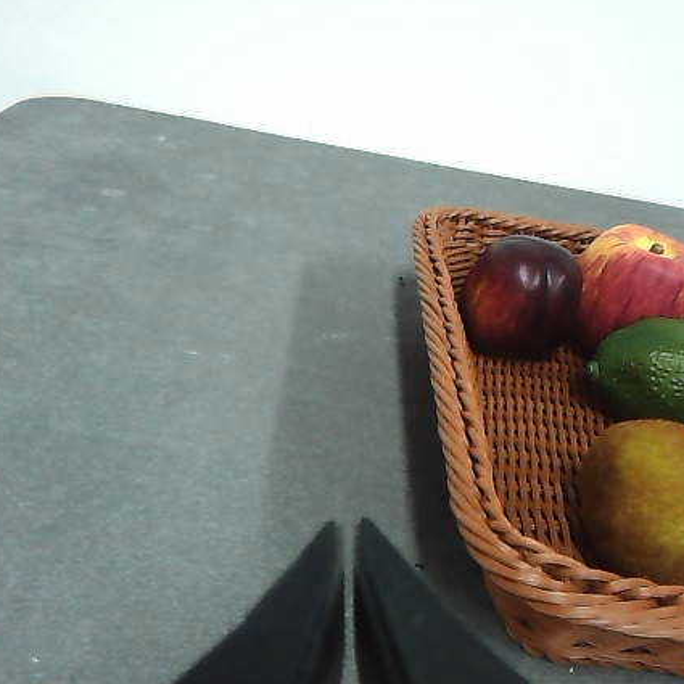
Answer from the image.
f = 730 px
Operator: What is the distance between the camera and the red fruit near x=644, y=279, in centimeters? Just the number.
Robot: 38.0
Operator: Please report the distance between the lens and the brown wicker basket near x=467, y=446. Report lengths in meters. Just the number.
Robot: 0.249
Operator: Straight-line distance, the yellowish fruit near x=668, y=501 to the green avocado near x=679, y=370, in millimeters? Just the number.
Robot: 101
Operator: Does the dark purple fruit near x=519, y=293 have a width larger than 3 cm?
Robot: yes
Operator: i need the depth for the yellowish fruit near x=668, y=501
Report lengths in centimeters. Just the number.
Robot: 25.8
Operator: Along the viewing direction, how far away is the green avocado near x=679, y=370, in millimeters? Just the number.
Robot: 340
